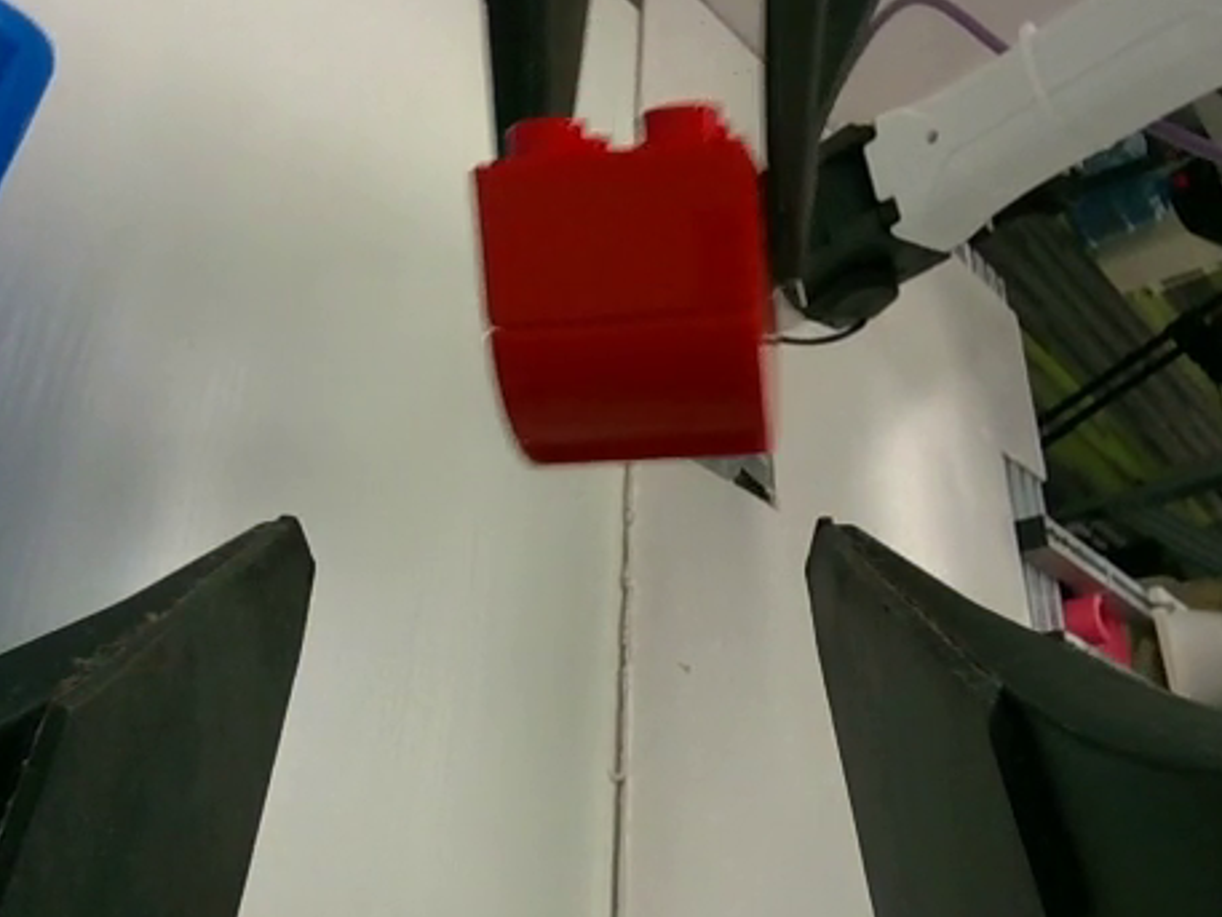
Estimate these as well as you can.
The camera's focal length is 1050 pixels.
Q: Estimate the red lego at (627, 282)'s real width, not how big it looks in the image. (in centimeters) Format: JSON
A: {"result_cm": 3.2}
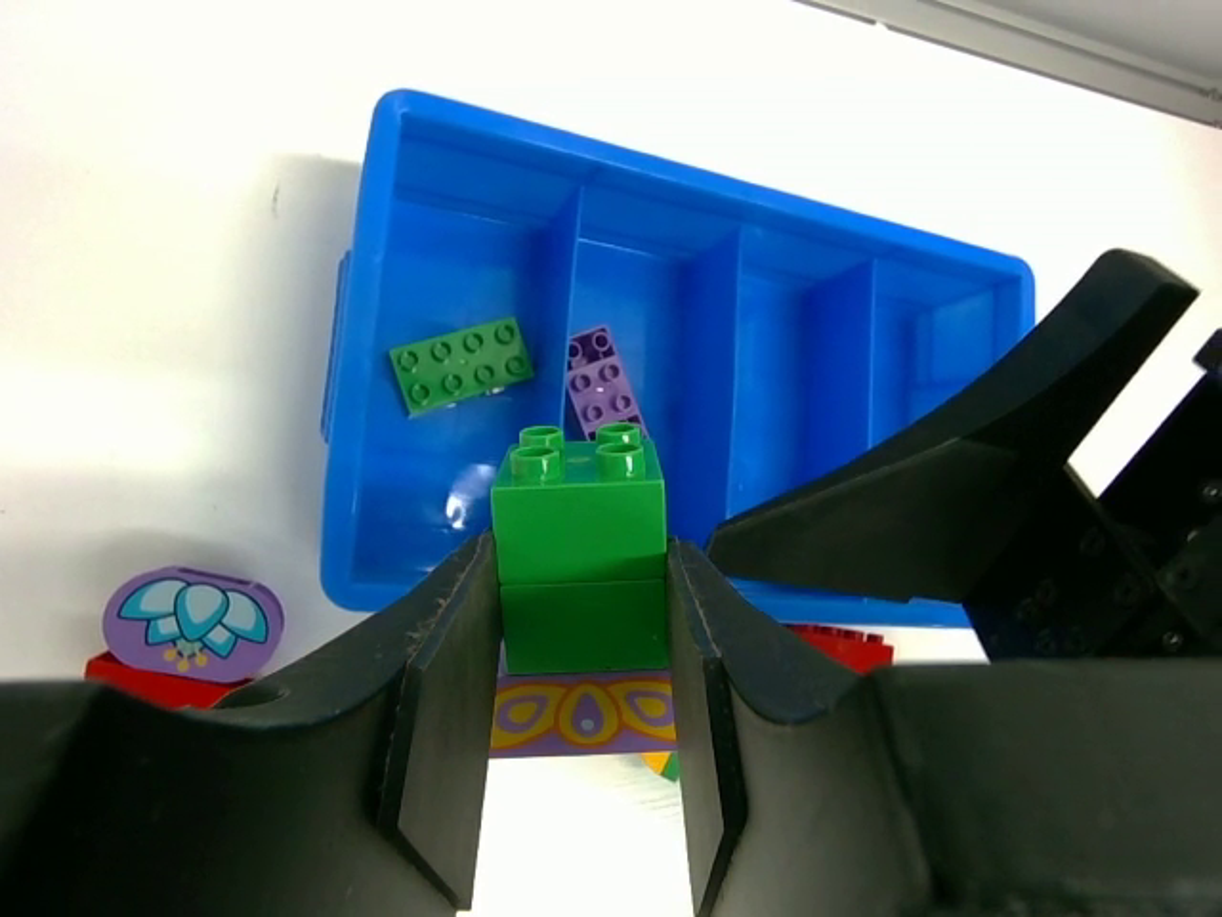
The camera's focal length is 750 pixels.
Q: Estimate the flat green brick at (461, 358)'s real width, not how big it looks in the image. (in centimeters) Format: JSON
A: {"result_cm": 3.1}
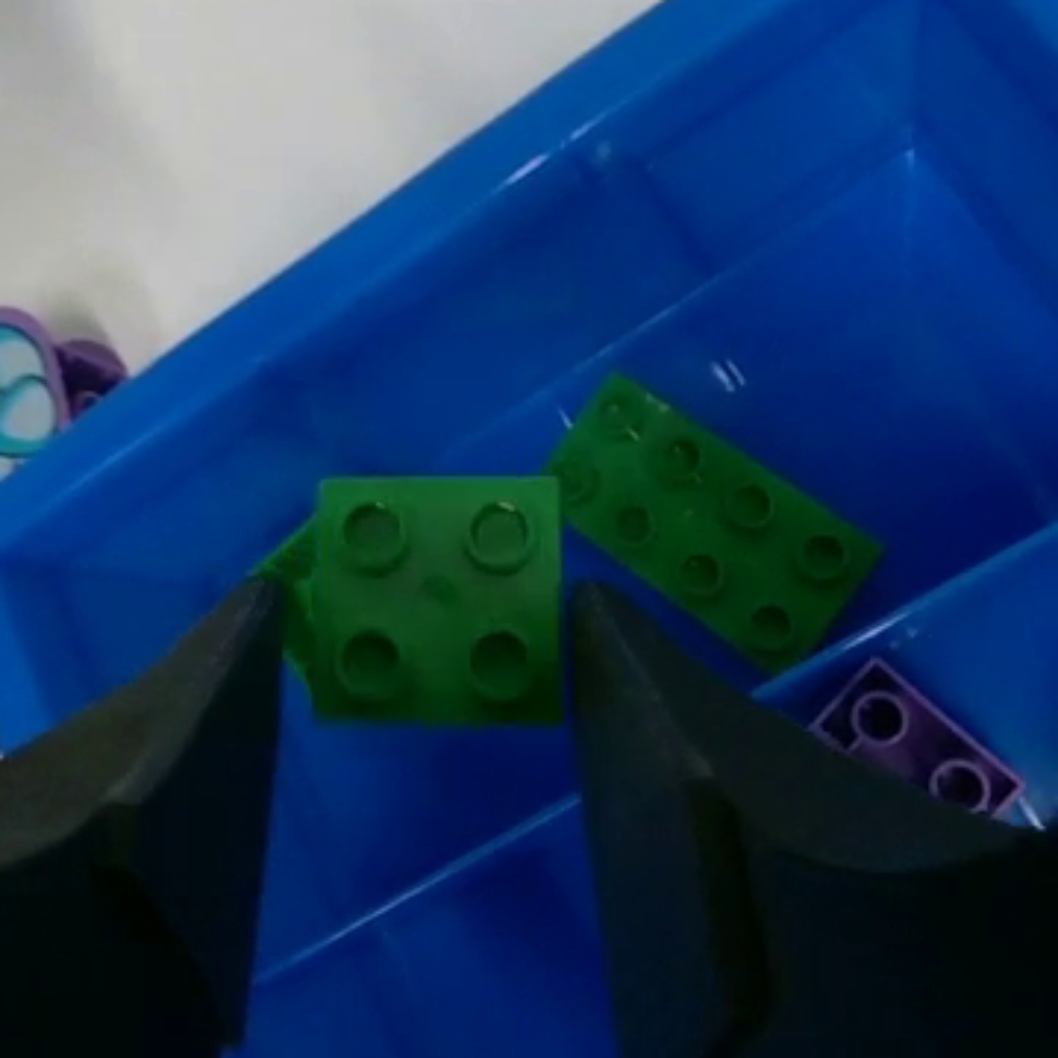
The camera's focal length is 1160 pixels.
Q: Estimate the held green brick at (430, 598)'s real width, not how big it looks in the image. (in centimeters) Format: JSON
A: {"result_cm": 3.0}
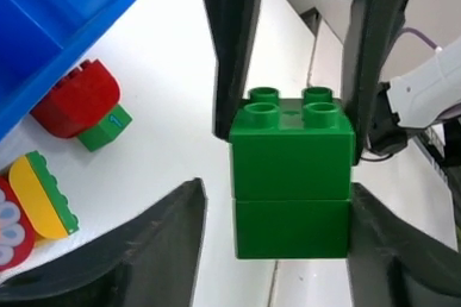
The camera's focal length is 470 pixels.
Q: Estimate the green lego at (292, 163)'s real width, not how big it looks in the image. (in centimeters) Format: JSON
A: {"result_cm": 3.1}
